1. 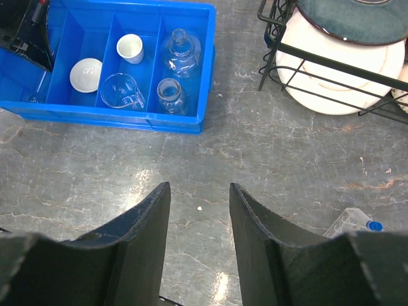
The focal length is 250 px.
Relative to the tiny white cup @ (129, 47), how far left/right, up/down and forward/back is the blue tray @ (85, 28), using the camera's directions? Left 0.092 meters, up 0.050 meters, forward 0.029 meters
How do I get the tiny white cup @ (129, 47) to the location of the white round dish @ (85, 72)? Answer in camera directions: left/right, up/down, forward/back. Left 0.079 meters, down 0.044 meters, forward 0.002 meters
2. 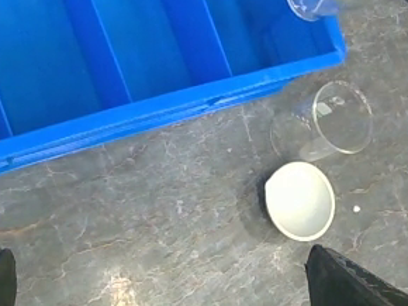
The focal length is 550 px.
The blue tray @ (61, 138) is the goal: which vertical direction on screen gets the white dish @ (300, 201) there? Up
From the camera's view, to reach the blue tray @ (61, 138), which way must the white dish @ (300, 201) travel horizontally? Left
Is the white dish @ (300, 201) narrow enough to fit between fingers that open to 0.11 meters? Yes
